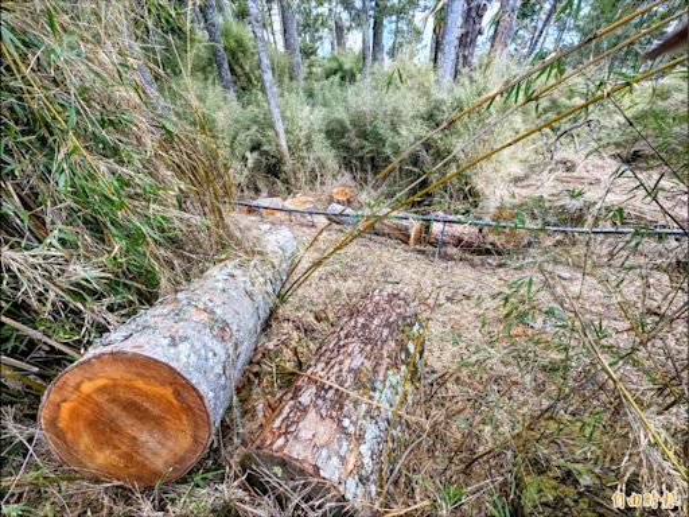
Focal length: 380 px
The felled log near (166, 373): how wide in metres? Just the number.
0.48
